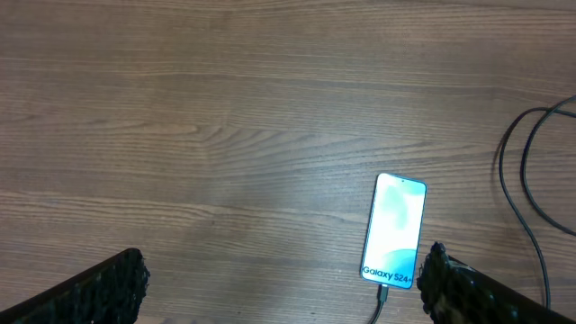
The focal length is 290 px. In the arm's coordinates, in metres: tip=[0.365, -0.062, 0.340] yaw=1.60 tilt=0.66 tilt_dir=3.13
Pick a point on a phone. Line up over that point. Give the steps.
Phone: pixel (392, 237)
Where the gripper would land: (279, 233)
Gap right in the image ≈ 0.167 m
Gap up in the image ≈ -0.005 m
Image right, in the arm's axes = (cos(yaw), sin(yaw)) = (cos(1.60), sin(1.60)) = (-0.029, 1.000)
Image up, in the arm's axes = (-sin(yaw), cos(yaw)) = (-1.000, -0.029)
Move = gap right · image right + gap up · image up = 0.167 · (-0.029, 1.000) + (-0.005) · (-1.000, -0.029) = (0.000, 0.167) m
Target = tip + move = (0.365, -0.062) + (0.000, 0.167) = (0.365, 0.105) m
Length of the move = √(0.000² + 0.167²) = 0.167 m
Lined up already (within 0.02 m)? 0.167 ≥ 0.02, so no
